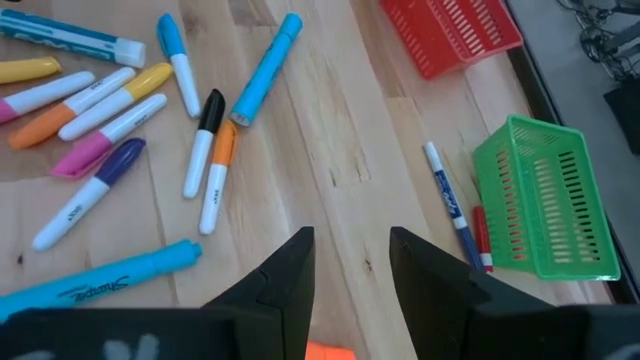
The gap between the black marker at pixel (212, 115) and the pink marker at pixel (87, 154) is 1 in.
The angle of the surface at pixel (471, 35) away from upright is 17°.
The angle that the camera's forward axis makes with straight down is 27°.
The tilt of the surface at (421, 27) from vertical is 11°.
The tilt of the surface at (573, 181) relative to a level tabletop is 82°.
